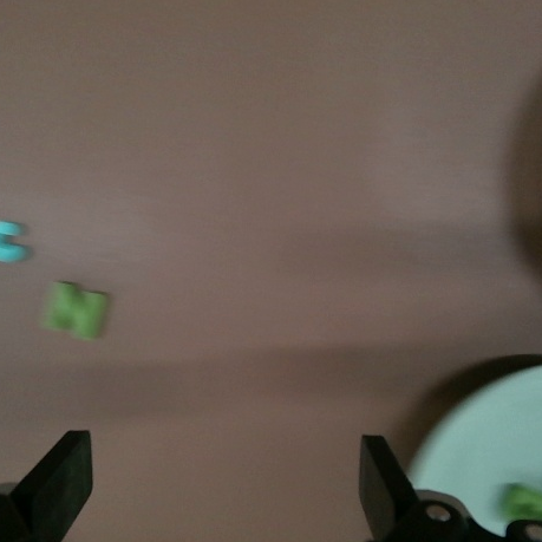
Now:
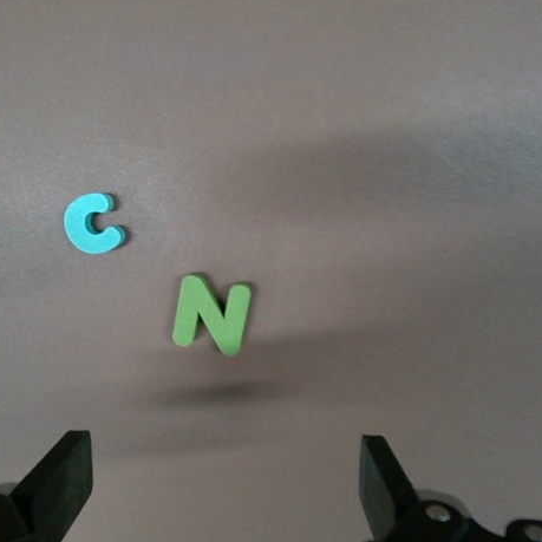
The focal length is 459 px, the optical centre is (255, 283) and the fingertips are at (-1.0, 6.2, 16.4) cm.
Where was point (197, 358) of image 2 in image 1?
[64, 339]
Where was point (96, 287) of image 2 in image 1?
out of view
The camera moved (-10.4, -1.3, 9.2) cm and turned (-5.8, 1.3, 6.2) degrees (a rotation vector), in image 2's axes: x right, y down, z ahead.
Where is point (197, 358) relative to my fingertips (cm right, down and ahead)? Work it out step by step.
Match in image 1: (64, 339)
Lens distortion: small
Corrected for the turn = (64, 339) rotated by (5.8, -1.3, -6.2) degrees = (58, 313)
Disparity in x = 58 - 197 = -139 px
Pixels from centre = 58 - 255 = -197 px
Depth = (focal length × move right - pixels from centre × move ahead) / disparity = (459 × (-10.4) - (-197) × 9.2) / (-139) = (-4773.6 - (-1812.4)) / (-139) = -2961.2 / (-139) = 21.3 cm
Right of the camera = (x - centre x) × depth / focal length = (197 - 255) × 21.3 / 459 = -2.7 cm
Down from the camera = (y - centre y) × depth / focal length = (358 - 283) × 21.3 / 459 = 3.5 cm
Offset = (right, down, depth) - fingertips = (-2.7, 3.5, 21.3) - (-1.0, 6.2, 16.4) = (-1.7, -2.7, 4.9) cm
Between the fingers? no
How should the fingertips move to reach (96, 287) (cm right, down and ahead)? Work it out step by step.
Match in image 1: out of view, so can't triangulate
Depth ≈ 20.2 cm
Right of the camera = (x - centre x) × depth / focal length = (96 - 255) × 20.2 / 459 = -7.0 cm
Down from the camera = (y - centre y) × depth / focal length = (287 - 283) × 20.2 / 459 = 0.2 cm
Offset = (right, down, depth) - fingertips = (-7.0, 0.2, 20.2) - (-1.0, 6.2, 16.4) = (-6.0, -6.0, 3.8) cm
Between the fingers? no
